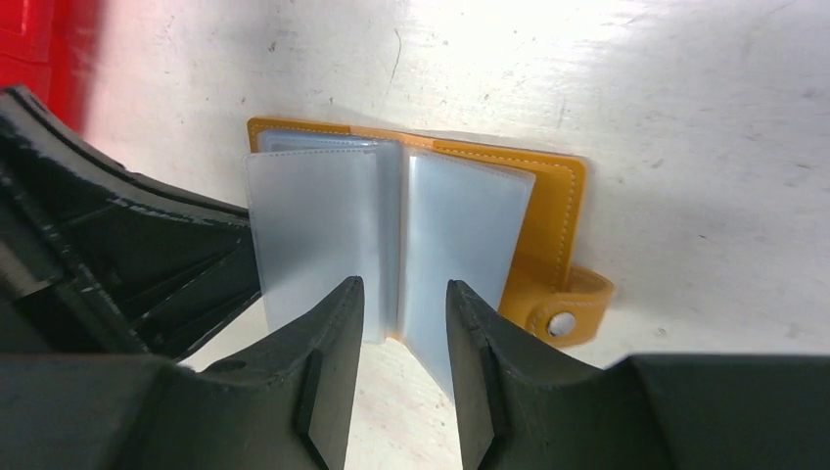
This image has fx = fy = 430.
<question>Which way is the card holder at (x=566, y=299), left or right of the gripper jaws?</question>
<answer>Right, no doubt.</answer>
